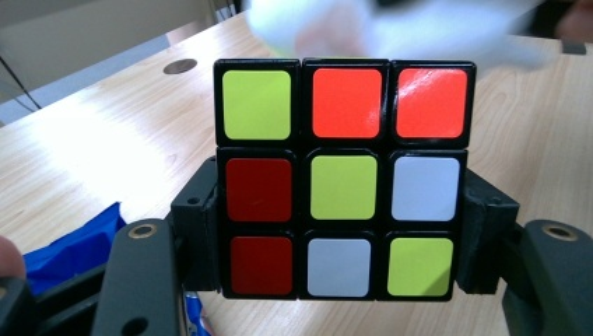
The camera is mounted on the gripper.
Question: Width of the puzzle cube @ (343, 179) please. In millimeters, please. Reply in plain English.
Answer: 63 mm or so.

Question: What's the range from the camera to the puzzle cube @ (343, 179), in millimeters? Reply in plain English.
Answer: It's 78 mm away.

